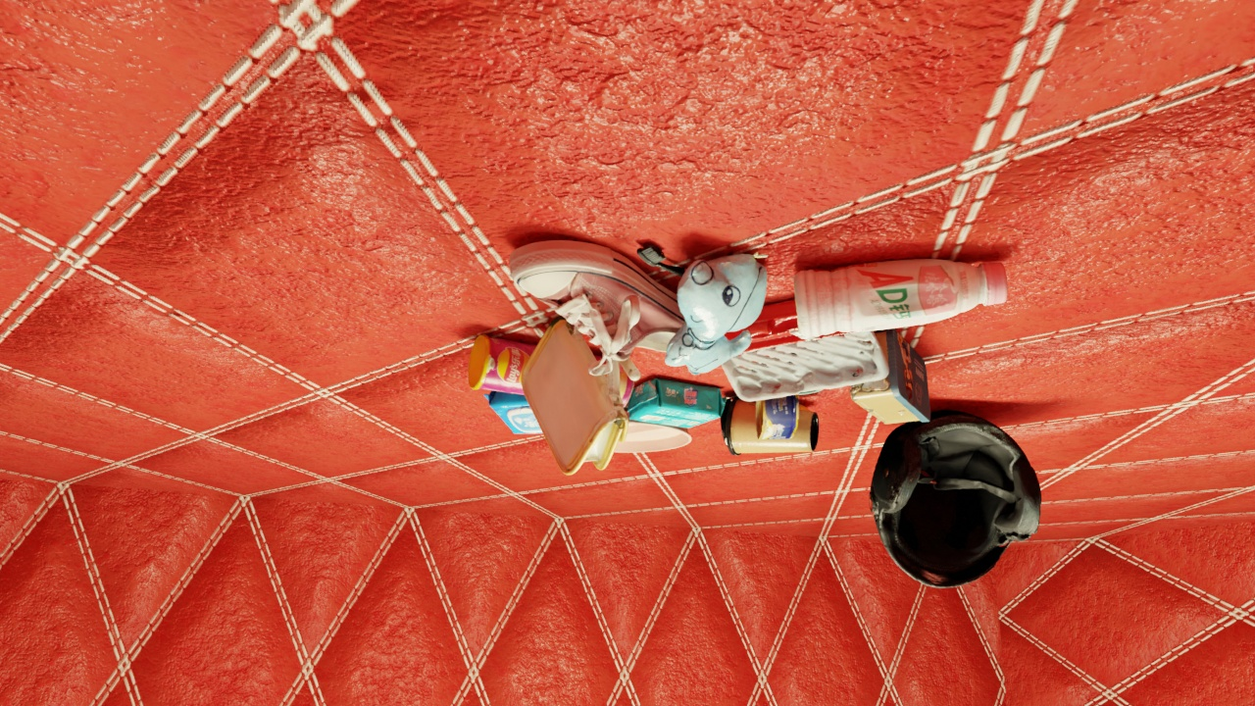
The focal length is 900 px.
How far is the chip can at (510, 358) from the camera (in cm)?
118.7
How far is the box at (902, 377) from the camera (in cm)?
113.7
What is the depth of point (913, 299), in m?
0.849
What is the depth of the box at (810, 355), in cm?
105.6
